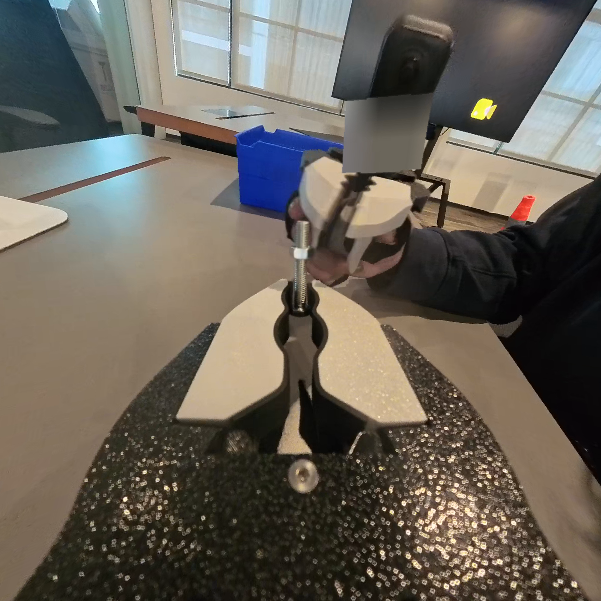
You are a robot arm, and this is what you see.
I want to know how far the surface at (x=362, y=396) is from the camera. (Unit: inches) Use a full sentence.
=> The range from the camera to the surface at (x=362, y=396) is 2.7 inches.
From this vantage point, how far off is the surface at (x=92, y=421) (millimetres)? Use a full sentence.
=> The surface at (x=92, y=421) is at a depth of 147 millimetres.
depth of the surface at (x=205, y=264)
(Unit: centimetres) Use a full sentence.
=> Looking through the camera, the surface at (x=205, y=264) is about 28.9 centimetres away.
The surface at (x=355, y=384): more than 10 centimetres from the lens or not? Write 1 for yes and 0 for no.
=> 0
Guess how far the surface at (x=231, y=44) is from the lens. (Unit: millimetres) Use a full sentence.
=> From the viewpoint of this photo, the surface at (x=231, y=44) is 3112 millimetres away.
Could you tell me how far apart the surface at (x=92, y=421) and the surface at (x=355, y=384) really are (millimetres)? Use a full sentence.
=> The actual distance between the surface at (x=92, y=421) and the surface at (x=355, y=384) is close to 163 millimetres.
